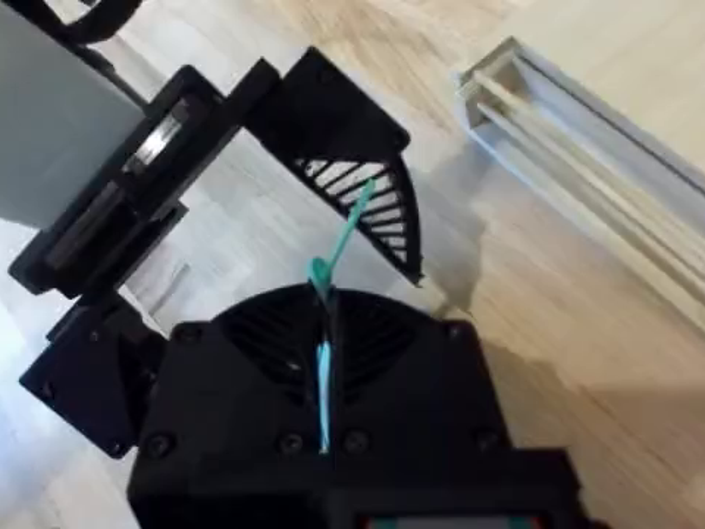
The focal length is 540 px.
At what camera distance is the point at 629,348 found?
0.285 m

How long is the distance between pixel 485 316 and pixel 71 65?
0.242 metres

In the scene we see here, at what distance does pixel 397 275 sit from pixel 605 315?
11.5cm

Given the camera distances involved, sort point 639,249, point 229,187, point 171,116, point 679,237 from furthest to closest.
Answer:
point 229,187 → point 639,249 → point 679,237 → point 171,116

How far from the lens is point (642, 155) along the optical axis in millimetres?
265

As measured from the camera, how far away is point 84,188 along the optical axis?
179 millimetres

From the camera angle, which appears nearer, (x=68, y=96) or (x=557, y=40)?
(x=68, y=96)

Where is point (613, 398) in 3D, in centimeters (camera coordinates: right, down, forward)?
(13.1, 6.8, 28.2)

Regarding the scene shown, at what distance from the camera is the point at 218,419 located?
11.8 centimetres

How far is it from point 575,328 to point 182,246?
10.42 inches

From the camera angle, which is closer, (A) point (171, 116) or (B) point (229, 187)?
(A) point (171, 116)

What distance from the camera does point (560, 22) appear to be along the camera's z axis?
282mm

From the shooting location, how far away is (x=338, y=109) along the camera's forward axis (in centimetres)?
20.1

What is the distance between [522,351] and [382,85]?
200 millimetres

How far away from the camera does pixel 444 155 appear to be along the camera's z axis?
1.133 ft

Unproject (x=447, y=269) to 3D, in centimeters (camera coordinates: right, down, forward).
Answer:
(5.6, 0.3, 32.5)

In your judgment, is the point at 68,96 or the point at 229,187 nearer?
the point at 68,96

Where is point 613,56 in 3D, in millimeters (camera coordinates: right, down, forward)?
(127, -102, 269)

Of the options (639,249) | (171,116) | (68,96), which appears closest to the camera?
(68,96)

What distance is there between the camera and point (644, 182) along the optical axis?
27.4 cm

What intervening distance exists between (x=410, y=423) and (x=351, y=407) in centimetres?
1.4

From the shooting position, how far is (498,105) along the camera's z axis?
0.315 meters

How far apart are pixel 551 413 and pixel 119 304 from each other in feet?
0.723
